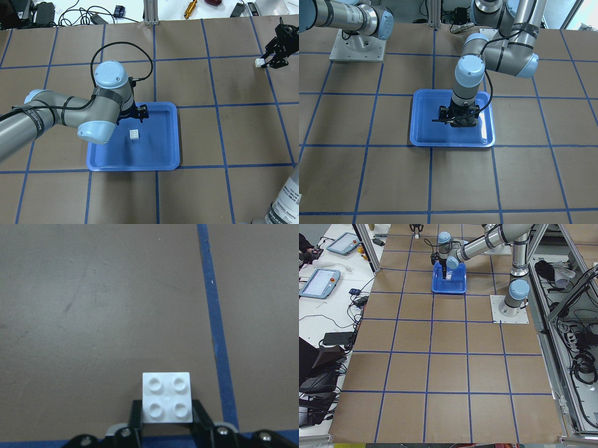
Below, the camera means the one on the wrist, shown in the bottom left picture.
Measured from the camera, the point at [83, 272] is 20 centimetres away.
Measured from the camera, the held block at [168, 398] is 14 centimetres away.
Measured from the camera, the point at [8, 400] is 16 centimetres away.
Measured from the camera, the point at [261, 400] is 16 centimetres away.
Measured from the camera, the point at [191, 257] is 20 centimetres away.
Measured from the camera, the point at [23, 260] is 21 centimetres away.
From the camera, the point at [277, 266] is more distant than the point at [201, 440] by 7 centimetres.
